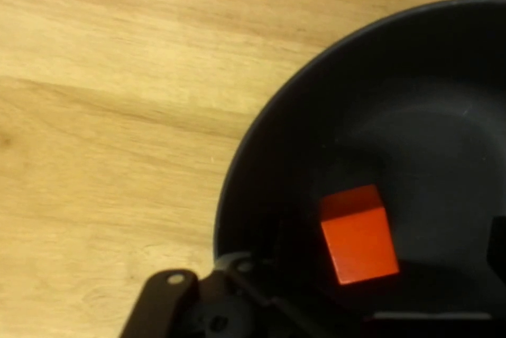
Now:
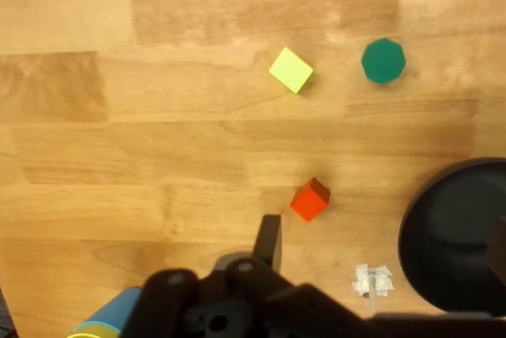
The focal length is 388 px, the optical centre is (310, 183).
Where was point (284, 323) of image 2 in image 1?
on the gripper
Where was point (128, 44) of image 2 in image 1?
out of view
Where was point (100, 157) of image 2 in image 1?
out of view
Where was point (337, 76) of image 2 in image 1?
out of view
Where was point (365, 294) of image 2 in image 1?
out of view
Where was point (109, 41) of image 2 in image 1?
out of view
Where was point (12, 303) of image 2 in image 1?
out of view
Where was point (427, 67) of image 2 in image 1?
out of view
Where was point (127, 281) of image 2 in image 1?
out of view
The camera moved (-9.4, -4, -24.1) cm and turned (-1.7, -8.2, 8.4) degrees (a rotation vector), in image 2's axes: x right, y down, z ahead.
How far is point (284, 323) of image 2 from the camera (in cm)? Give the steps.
Match in image 1: it moves with the camera, so can't triangulate
Depth: about 8.9 cm
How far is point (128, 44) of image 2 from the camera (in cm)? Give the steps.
Match in image 1: out of view, so can't triangulate
Depth: about 41.2 cm
